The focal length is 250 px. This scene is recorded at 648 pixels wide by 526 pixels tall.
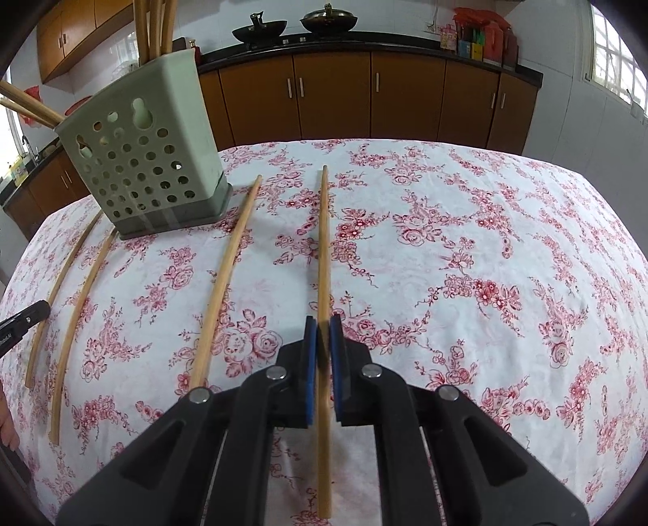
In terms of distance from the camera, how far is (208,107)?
1.026 meters

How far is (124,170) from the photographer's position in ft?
0.466

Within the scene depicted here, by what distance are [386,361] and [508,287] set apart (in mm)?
105

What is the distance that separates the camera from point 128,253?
0.182m

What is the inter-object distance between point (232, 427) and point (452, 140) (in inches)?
64.43

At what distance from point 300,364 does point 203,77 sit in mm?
1410

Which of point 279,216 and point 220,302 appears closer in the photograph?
point 220,302

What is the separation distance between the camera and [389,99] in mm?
1065

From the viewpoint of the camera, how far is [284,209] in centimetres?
20.0

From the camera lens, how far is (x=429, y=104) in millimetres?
1071

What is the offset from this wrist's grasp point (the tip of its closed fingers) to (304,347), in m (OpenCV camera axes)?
(-0.008, -0.003, -0.033)

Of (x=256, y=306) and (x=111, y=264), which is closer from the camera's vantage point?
(x=256, y=306)

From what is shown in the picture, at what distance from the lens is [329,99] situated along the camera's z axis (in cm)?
107.2

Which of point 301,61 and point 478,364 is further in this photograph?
point 301,61

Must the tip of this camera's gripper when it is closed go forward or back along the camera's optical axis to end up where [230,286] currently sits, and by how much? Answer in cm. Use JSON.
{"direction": "forward", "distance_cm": 2.4}

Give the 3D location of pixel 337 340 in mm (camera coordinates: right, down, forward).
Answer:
(6, 31, 99)

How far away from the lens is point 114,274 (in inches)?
6.55

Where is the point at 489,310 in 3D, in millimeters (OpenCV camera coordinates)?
(104, 29, 129)

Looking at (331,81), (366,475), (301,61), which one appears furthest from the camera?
(331,81)

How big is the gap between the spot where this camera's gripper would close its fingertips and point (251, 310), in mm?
46

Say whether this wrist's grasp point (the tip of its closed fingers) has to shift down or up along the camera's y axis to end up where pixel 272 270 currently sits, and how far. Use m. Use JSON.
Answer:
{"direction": "up", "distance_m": 0.032}

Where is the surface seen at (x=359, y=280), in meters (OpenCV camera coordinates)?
(0.022, 0.010, 0.151)

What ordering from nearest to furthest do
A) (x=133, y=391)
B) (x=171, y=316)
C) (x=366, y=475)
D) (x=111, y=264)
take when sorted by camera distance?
(x=366, y=475) → (x=133, y=391) → (x=171, y=316) → (x=111, y=264)

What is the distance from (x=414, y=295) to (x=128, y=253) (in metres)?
0.243

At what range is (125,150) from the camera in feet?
0.423

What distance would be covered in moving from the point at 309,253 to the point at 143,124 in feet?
0.505

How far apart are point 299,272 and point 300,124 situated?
4.161 feet
